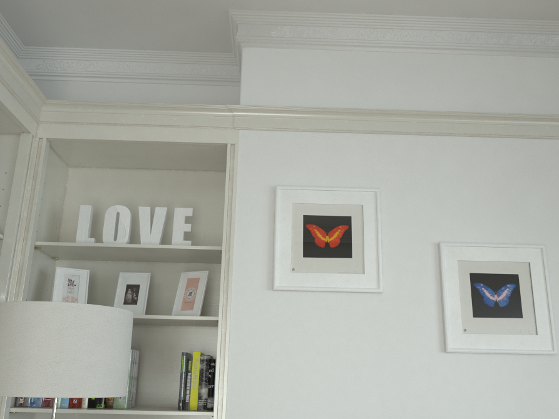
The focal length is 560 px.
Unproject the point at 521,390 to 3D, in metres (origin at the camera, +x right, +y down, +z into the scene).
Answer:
(1.05, 0.79, 2.40)

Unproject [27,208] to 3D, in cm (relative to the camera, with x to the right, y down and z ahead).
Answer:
(-117, 0, 258)

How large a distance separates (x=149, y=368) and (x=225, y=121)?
1.28 meters

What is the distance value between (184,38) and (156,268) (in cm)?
128

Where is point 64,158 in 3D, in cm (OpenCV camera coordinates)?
(-113, -27, 294)

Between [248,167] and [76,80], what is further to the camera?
[76,80]

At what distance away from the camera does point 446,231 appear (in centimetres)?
260

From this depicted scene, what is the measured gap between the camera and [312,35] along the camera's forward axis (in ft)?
9.41

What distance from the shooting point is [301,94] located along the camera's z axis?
2.80 meters

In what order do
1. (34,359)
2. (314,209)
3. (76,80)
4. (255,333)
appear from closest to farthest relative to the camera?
(34,359) < (255,333) < (314,209) < (76,80)

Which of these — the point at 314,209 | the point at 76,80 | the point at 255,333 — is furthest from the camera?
the point at 76,80

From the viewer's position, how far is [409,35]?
2.88 meters

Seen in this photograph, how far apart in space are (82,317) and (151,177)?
1487mm

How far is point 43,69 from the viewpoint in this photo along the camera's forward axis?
10.6 feet

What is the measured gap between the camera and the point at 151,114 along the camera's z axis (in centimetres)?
273

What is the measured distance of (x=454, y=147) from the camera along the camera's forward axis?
8.95ft

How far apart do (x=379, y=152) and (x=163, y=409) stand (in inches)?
62.0

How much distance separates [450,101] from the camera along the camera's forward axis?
280cm

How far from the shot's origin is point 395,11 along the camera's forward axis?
2.83 m

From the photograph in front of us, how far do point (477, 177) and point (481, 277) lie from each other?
0.49 m

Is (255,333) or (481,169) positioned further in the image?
(481,169)

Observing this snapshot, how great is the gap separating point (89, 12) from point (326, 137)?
1400 millimetres
